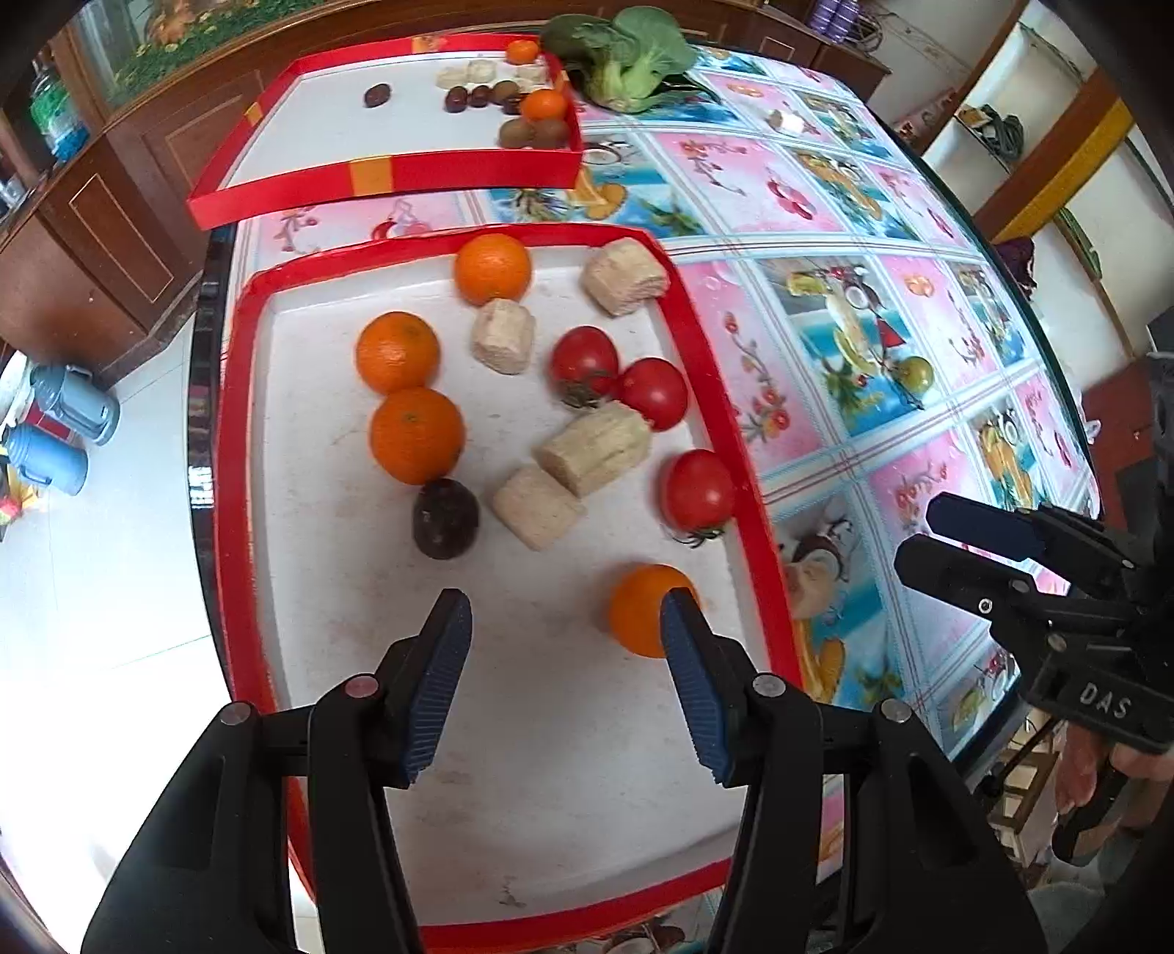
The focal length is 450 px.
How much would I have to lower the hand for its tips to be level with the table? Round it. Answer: The tips are 0.05 m up.
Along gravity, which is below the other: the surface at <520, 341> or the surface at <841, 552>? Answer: It's the surface at <841, 552>.
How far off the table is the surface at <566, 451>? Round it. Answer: Its height is 0.03 m.
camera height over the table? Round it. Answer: The camera is at 0.18 m.
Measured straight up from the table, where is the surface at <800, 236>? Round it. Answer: Its height is 0.00 m.
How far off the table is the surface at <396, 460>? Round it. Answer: It's 0.03 m up.
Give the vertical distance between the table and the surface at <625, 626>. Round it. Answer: It's 0.03 m up.
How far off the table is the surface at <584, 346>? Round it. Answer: Its height is 0.03 m.
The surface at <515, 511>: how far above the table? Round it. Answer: Its height is 0.03 m.
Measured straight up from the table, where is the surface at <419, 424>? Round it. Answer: Its height is 0.04 m.
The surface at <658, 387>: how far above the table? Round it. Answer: Its height is 0.03 m.
